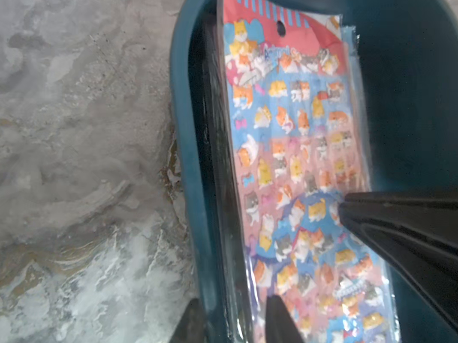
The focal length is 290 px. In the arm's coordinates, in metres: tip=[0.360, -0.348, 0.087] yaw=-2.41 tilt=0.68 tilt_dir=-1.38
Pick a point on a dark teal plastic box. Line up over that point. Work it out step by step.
Dark teal plastic box: at (411, 61)
Spot straight below the gripper: (188, 257)
Gap right in the picture ≈ 0.115 m
Gap up in the picture ≈ 0.101 m
Picture right, in the arm's axes = (cos(yaw), sin(yaw)) = (cos(-2.41), sin(-2.41)) = (-0.744, -0.668)
Picture up, in the arm's axes = (-sin(yaw), cos(yaw)) = (0.668, -0.744)
Move = gap right × picture right + gap up × picture up = 0.115 × (-0.744, -0.668) + 0.101 × (0.668, -0.744) = (-0.018, -0.152) m
Target = tip + move = (0.360, -0.348) + (-0.018, -0.152) = (0.342, -0.500) m
Length of the move = √((-0.018)² + (-0.152)²) = 0.153 m
Lined up already (within 0.02 m)? 0.153 ≥ 0.02, so no
